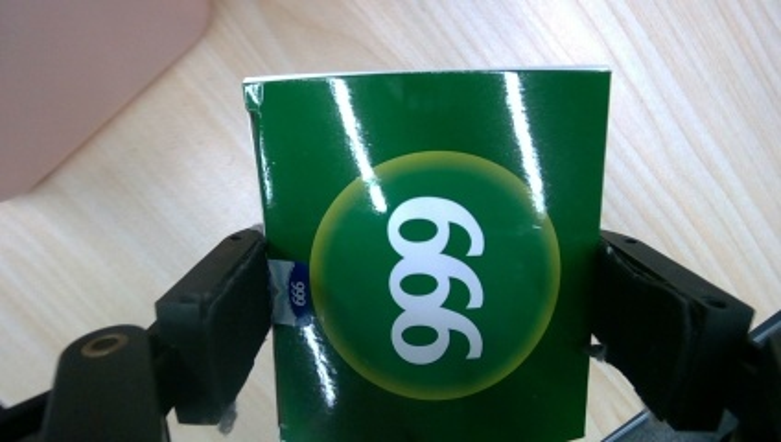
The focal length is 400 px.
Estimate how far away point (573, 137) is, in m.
0.079
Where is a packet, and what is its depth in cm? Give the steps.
Position in the image: (430, 170)
Edge pixels: (269, 256), (591, 254)
Size in the image = sqrt((591 - 269)^2 + (256 - 254)^2) = 322 px
Actual size ≈ 6.9 cm
Depth = focal length * actual size / size in the image = 400 * 6.9 / 322 = 8.6 cm
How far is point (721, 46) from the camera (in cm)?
19.9
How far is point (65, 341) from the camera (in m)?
0.208
